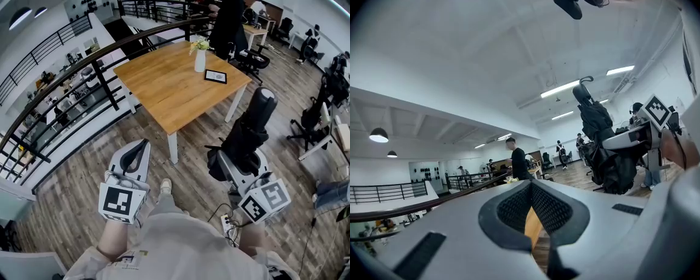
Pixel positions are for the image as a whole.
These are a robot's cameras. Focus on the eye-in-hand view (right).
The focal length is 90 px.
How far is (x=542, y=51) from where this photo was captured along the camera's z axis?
1.91 metres

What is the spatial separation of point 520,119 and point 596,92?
15.076ft

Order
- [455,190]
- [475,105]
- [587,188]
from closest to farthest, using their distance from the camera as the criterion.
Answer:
[475,105], [587,188], [455,190]

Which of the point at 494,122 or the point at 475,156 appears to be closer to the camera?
the point at 494,122

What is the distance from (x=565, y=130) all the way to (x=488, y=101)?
5230 millimetres

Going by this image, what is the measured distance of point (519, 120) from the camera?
3.94 metres

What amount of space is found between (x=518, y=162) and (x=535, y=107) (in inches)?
142.03

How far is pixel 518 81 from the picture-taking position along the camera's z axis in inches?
112.16

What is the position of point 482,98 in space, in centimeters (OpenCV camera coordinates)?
(-105.7, -102.2, 204.8)

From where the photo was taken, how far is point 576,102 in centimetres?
489.3

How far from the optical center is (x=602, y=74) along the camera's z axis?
9.025 ft

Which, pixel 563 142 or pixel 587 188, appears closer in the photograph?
pixel 587 188

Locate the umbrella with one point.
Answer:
(600, 143)

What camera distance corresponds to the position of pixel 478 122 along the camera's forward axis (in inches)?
69.04

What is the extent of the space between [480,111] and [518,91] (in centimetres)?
205.7

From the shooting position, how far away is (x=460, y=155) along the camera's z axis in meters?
5.89

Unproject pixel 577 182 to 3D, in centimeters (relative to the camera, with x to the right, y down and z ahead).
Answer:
(179.9, 148.6, 274.5)

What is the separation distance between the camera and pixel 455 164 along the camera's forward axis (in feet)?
18.51
